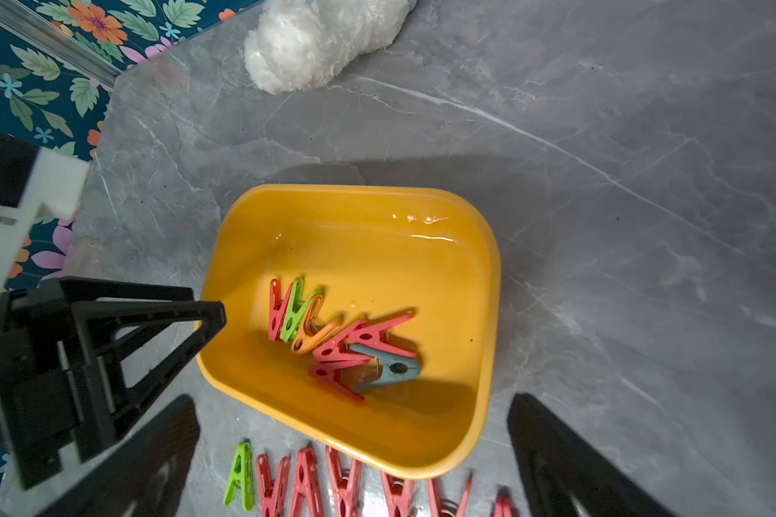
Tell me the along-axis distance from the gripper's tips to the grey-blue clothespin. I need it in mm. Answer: Looks like 120 mm.
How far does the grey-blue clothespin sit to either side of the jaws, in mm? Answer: About 44 mm right.
